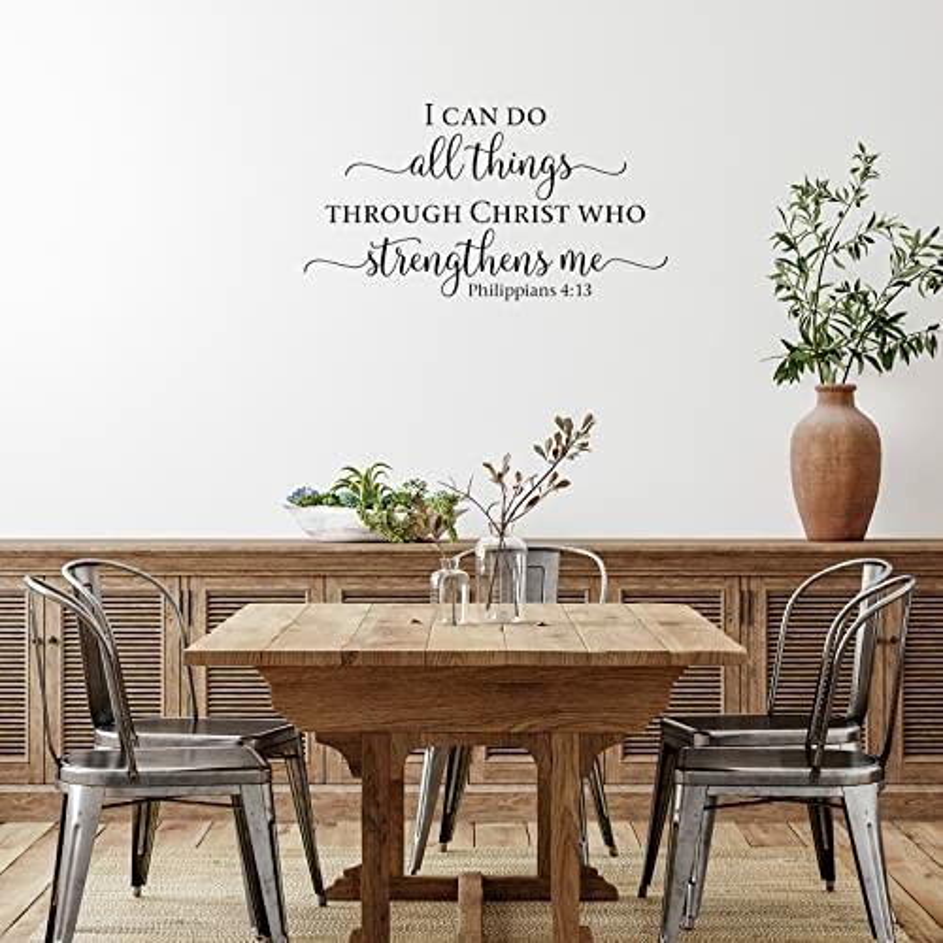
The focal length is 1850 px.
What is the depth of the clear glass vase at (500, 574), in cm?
373.4
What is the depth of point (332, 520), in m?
5.168
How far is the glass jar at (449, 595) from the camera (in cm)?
373.8
